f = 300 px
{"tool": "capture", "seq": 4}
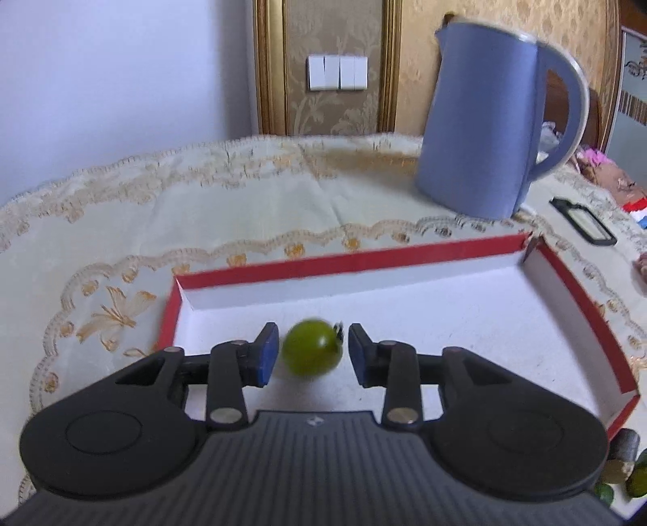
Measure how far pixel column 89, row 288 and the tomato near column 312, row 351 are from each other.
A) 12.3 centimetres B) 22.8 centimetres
B) 22.8 centimetres
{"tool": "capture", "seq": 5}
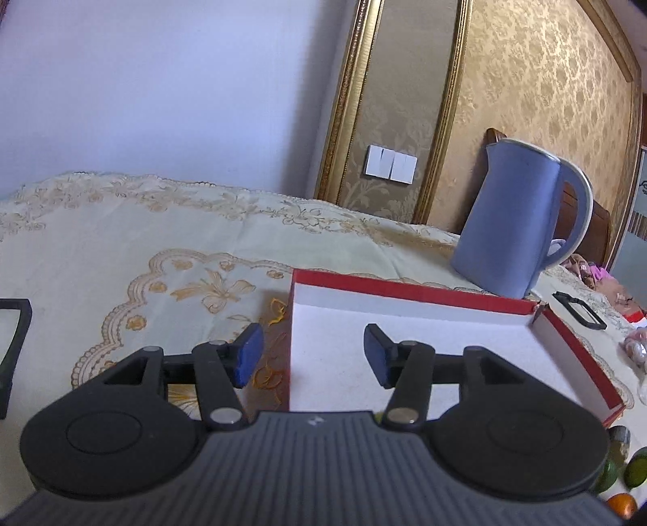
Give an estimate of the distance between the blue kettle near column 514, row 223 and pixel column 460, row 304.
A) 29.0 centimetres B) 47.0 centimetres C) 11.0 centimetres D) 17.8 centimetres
D) 17.8 centimetres
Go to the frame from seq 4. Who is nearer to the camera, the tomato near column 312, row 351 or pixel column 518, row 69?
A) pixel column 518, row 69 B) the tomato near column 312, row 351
B) the tomato near column 312, row 351
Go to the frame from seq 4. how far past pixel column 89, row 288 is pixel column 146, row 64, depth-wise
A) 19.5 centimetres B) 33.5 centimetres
B) 33.5 centimetres
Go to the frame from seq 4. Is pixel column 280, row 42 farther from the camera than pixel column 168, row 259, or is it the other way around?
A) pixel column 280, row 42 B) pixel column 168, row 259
A) pixel column 280, row 42
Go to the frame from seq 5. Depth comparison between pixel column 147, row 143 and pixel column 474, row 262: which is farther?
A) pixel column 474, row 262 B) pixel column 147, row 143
B) pixel column 147, row 143
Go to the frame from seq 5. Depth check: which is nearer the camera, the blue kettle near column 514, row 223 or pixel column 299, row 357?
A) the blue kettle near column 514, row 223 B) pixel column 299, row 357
B) pixel column 299, row 357
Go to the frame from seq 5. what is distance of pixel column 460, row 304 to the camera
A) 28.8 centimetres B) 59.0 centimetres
A) 28.8 centimetres
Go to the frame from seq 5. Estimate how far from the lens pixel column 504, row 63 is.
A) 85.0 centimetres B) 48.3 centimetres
A) 85.0 centimetres
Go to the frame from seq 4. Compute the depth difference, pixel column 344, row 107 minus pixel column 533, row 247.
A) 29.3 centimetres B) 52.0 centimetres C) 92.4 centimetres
B) 52.0 centimetres
